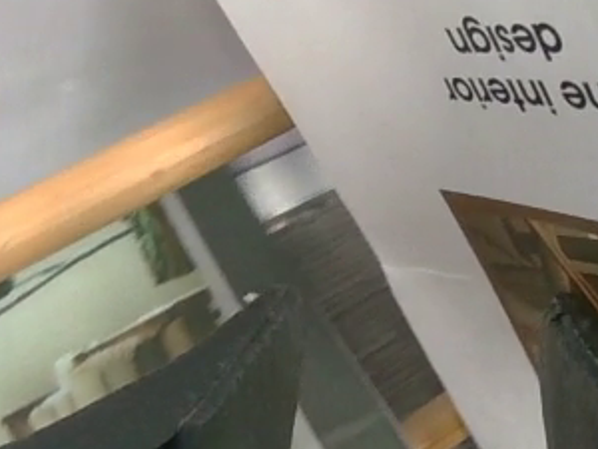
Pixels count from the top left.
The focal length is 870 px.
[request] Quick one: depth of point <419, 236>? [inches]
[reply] 7.0
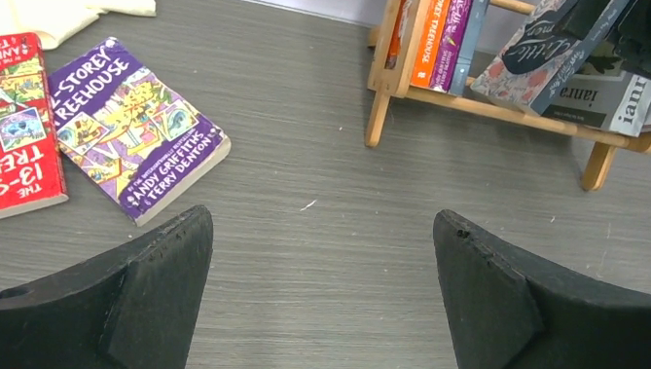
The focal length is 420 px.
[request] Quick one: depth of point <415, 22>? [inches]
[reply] 17.3
